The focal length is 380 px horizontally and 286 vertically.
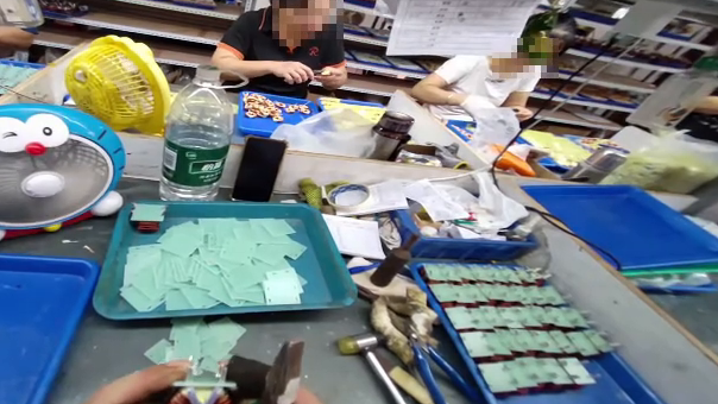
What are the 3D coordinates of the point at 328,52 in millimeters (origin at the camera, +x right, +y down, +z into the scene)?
(-106, -721, 1317)

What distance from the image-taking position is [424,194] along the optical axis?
2.594ft

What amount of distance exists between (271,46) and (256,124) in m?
0.468

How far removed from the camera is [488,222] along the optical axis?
801 mm

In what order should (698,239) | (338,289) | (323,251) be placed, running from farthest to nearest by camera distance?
(698,239) > (323,251) > (338,289)

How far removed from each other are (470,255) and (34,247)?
2.376 feet

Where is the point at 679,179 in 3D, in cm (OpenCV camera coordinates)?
(76.7, -8.6, 115.5)

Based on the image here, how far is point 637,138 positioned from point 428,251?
56.14 inches

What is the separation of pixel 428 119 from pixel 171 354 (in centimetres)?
97.0

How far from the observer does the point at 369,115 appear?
1.244m

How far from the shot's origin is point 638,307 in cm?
68.0

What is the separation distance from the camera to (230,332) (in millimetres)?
477

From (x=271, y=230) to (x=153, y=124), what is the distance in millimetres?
388

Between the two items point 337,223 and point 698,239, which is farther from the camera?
point 698,239

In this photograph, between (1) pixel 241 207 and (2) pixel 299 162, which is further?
(2) pixel 299 162

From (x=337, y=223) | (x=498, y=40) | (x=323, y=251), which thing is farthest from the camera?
(x=337, y=223)

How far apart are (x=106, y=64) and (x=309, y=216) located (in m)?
0.539

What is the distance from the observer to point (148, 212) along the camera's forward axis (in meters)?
0.528

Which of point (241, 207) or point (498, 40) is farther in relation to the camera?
point (241, 207)

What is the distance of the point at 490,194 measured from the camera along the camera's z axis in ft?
2.756

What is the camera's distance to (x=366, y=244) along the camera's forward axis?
0.703 m

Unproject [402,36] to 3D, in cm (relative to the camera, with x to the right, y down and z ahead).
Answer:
(4.3, -21.7, 37.3)

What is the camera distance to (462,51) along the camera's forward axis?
16.04 inches
